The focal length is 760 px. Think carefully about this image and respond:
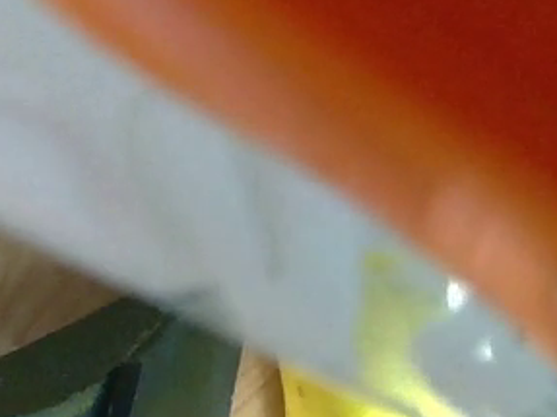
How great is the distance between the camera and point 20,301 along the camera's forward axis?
0.13 metres

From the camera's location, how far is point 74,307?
0.437ft

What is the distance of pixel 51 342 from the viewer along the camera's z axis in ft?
0.31

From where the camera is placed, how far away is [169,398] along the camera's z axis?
0.336 ft

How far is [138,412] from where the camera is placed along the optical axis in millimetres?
88

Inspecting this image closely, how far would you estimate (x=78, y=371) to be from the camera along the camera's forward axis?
0.08m

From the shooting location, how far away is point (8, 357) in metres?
0.09
